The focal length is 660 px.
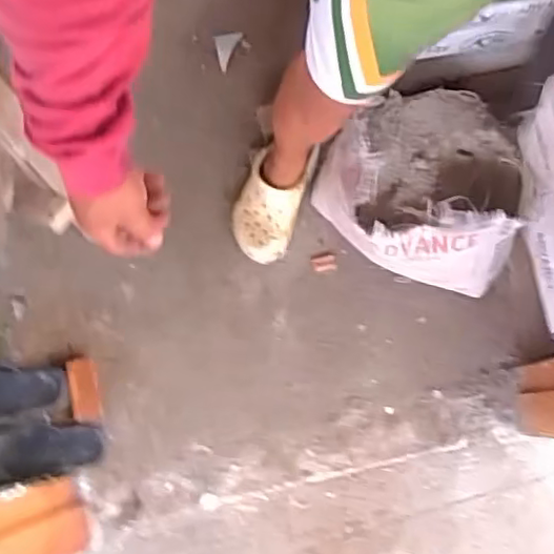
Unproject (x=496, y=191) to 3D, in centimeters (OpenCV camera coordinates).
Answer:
(36.5, -14.1, 107.0)

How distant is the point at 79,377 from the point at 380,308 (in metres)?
0.545

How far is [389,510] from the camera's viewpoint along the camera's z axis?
119.7 cm

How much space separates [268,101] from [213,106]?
4.27 inches

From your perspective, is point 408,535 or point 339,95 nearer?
point 339,95

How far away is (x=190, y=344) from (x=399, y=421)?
0.395 metres

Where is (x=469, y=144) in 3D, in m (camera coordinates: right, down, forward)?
(0.317, -0.218, 1.060)

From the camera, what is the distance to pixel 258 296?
1.222 meters

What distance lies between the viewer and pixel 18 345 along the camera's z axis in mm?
1180

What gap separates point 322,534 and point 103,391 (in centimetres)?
45.8

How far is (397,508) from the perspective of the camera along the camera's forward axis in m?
1.198

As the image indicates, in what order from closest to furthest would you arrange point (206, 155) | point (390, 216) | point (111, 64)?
point (111, 64)
point (390, 216)
point (206, 155)

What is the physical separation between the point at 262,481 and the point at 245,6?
924 millimetres

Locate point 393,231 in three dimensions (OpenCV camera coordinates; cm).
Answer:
(17.7, -6.9, 98.9)

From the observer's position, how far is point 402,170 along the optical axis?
1.051 m

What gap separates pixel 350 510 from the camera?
3.923ft

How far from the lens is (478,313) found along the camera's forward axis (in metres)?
1.192

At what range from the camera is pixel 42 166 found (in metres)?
0.951

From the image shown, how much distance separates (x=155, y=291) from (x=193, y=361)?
0.479ft

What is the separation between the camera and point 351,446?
115.6 cm

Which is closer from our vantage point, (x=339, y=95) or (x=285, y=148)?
(x=339, y=95)

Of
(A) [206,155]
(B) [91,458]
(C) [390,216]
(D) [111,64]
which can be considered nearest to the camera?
(D) [111,64]
